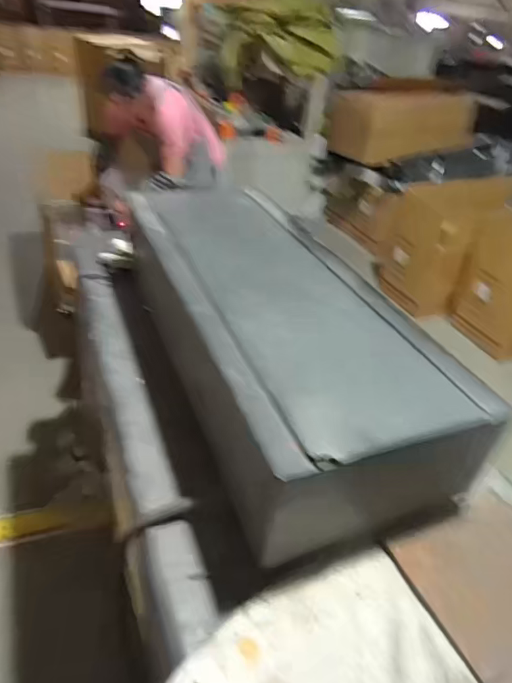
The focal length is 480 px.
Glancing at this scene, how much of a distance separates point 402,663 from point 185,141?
2.30 m

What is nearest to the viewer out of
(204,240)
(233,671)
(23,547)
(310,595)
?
(233,671)

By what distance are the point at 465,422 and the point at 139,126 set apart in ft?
7.36

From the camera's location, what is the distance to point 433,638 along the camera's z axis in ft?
1.72

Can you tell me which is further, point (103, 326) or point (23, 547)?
point (23, 547)

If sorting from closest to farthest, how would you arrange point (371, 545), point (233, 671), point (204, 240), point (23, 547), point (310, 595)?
point (233, 671)
point (310, 595)
point (371, 545)
point (204, 240)
point (23, 547)

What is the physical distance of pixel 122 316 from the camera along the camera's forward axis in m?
0.97

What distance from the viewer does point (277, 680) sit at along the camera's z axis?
1.569ft

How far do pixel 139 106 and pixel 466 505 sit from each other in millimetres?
2156

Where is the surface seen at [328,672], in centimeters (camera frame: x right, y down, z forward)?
(7.3, 33.1, 49.1)

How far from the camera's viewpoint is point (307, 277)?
80.8 cm

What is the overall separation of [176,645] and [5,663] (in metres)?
1.29

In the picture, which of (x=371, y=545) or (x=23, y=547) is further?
(x=23, y=547)

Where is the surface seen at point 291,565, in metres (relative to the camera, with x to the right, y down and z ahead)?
(0.043, 0.271, 0.589)

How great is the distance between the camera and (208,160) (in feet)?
8.22

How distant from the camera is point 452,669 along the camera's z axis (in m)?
0.50

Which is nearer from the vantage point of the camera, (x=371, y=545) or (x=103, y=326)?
(x=371, y=545)

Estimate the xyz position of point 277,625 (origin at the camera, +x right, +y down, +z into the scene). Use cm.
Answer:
(2.3, 30.3, 52.0)

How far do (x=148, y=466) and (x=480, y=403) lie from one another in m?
0.45

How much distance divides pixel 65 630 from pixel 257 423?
61.86 inches

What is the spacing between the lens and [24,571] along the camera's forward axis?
1.62 metres

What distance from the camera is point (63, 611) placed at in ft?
5.39

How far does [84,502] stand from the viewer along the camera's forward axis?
1755 millimetres
